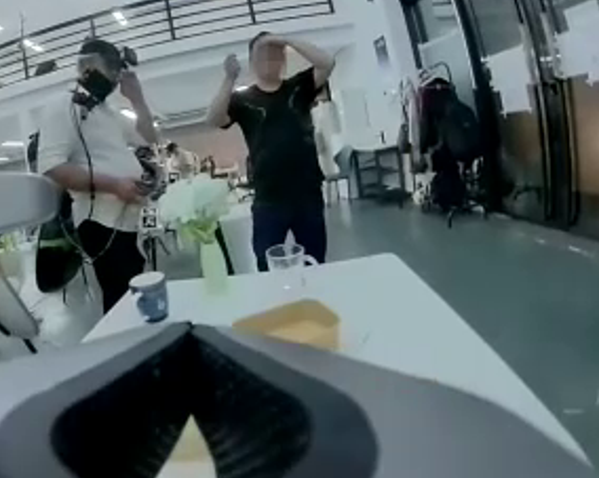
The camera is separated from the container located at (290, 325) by 0.58 m.
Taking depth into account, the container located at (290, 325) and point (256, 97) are 1.10 m apart.
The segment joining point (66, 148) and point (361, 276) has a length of 1.09 m.
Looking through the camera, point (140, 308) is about 0.60 m away.
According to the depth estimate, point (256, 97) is 1.33 m from the camera.
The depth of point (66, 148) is 0.93 m.
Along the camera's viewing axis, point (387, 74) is 3.74 m out.
